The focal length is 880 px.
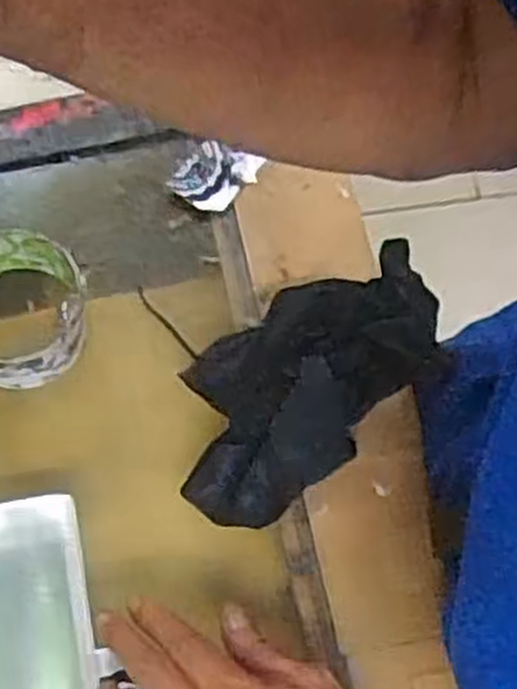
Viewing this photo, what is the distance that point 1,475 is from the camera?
527mm

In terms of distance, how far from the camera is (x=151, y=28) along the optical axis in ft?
0.967

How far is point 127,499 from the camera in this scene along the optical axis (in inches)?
21.00

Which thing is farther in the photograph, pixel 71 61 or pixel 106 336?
pixel 106 336

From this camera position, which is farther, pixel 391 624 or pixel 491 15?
pixel 391 624

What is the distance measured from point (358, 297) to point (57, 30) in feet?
0.891

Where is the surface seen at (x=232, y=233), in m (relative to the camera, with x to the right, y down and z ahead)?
(-0.017, -0.067, 0.555)

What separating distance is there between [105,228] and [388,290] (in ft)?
0.616

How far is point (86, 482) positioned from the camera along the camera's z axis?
1.751 ft

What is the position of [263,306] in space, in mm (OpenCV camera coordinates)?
(2, -21, 538)

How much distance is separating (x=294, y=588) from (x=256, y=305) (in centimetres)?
16.9

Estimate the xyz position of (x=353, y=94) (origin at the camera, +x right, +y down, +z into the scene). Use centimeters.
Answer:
(3.4, -9.2, 34.9)

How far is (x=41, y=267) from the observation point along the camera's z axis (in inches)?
20.87

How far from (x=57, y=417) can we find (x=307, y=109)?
27.3 cm

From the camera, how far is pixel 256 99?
0.335 metres

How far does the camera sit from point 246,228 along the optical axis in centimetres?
55.5

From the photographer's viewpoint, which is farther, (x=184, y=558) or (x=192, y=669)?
(x=184, y=558)

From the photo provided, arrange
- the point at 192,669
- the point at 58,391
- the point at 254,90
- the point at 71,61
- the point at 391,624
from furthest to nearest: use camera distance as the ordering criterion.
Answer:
the point at 58,391, the point at 391,624, the point at 192,669, the point at 254,90, the point at 71,61

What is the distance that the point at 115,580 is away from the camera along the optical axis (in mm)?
515

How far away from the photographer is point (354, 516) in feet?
1.617

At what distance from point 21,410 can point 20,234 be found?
0.363ft

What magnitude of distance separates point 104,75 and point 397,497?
292mm

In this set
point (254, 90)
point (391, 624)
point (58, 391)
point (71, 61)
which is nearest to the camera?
point (71, 61)
